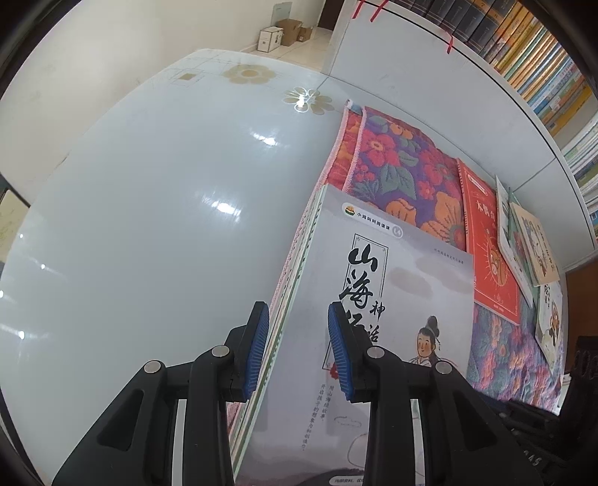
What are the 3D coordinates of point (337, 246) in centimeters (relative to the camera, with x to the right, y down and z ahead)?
(2.8, -0.2, 15.6)

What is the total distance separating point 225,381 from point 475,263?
0.28 m

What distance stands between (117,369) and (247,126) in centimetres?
27.6

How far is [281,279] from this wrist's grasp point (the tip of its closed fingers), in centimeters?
4.3

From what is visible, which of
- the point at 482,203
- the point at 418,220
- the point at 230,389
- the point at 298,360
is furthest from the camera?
the point at 482,203

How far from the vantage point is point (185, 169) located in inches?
7.77

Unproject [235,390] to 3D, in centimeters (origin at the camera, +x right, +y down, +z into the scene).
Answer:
(-2.1, 4.7, 6.4)

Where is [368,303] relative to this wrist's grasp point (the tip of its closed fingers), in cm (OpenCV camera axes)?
(4.8, 0.1, 1.6)

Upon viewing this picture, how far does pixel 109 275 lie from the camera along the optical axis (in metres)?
0.14

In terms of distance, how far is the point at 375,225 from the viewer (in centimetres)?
16.9

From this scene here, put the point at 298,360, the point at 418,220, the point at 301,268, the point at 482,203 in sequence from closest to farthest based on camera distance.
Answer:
1. the point at 298,360
2. the point at 301,268
3. the point at 418,220
4. the point at 482,203

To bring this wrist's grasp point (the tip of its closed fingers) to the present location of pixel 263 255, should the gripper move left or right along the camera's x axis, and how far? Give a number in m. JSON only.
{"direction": "left", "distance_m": 0.027}

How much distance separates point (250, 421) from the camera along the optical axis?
10.6 centimetres

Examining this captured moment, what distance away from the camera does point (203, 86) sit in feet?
0.85

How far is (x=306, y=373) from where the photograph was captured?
0.403 ft

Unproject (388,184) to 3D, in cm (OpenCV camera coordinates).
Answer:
(9.7, -6.9, 22.4)

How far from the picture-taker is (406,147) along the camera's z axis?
261 mm

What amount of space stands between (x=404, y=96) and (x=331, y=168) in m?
0.27

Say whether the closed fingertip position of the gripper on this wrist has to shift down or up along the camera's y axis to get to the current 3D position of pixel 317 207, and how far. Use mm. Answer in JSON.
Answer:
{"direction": "up", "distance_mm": 66}

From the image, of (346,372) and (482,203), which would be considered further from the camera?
(482,203)

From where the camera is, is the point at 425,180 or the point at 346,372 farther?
the point at 425,180

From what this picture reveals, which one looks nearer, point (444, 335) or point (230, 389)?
point (230, 389)

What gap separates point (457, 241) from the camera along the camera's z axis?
219 millimetres

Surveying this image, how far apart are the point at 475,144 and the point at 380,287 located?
411 millimetres

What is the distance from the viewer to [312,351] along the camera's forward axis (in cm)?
12.9

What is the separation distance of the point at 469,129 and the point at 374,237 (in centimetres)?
37.2

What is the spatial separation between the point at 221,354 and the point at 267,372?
0.184 feet
